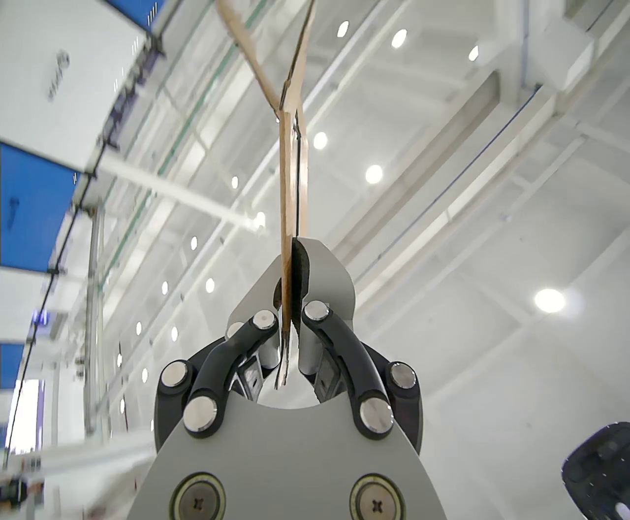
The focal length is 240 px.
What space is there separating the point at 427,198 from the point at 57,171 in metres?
4.020

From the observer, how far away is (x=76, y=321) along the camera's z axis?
229.06 inches

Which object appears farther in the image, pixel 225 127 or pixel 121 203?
pixel 121 203

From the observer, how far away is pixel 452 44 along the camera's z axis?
272.2cm

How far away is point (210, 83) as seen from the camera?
384.4cm

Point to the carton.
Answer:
(290, 173)

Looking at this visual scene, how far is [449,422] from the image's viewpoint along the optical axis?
237.5cm

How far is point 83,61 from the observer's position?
171.6 cm

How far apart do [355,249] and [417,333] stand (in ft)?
4.594

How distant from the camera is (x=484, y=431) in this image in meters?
2.152

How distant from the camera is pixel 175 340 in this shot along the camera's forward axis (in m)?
5.509

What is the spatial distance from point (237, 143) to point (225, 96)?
0.798m

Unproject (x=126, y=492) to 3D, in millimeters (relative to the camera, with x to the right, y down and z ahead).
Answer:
(-3528, 4941, 4761)

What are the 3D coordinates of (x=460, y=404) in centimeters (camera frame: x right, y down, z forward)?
(175.3, 151.8, 233.7)

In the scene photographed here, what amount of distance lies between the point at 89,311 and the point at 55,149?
5.402 meters

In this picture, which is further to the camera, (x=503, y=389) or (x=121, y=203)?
(x=121, y=203)

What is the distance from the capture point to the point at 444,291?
2.659m

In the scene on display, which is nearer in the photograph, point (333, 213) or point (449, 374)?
point (449, 374)
